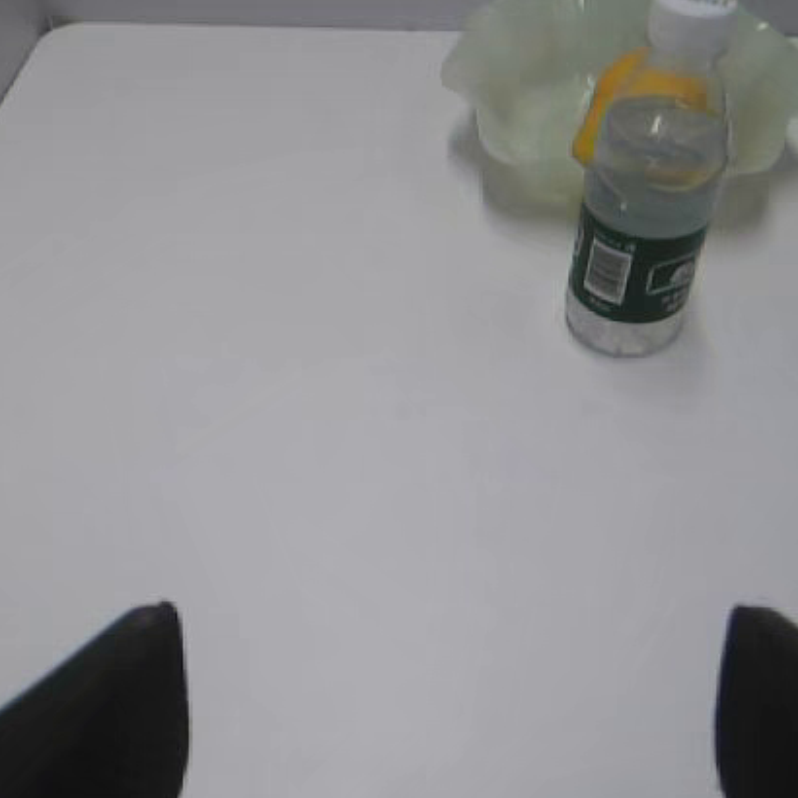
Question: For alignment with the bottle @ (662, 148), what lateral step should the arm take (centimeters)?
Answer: Right: 9.2 cm.

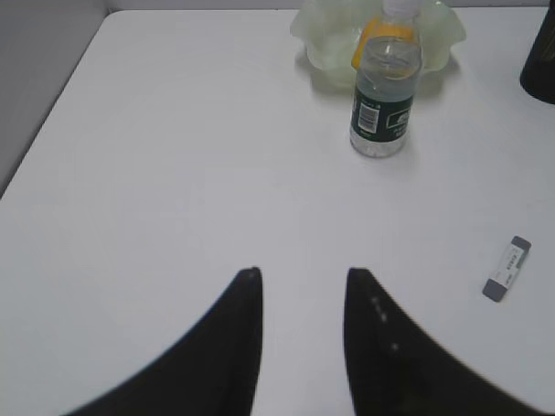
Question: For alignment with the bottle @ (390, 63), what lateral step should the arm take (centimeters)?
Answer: Right: 8.2 cm.

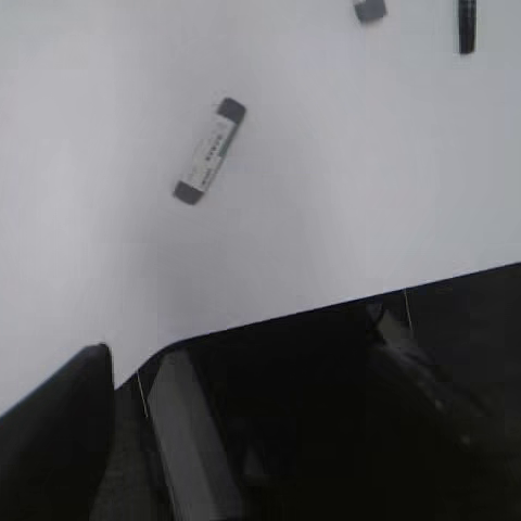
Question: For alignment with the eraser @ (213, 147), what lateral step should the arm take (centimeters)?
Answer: Left: 1.2 cm.

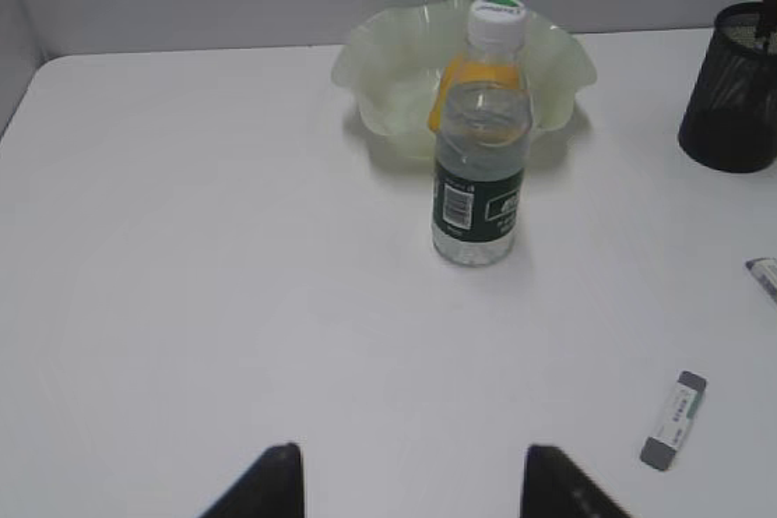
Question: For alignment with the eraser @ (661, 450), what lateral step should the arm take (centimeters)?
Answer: Right: 14.1 cm.

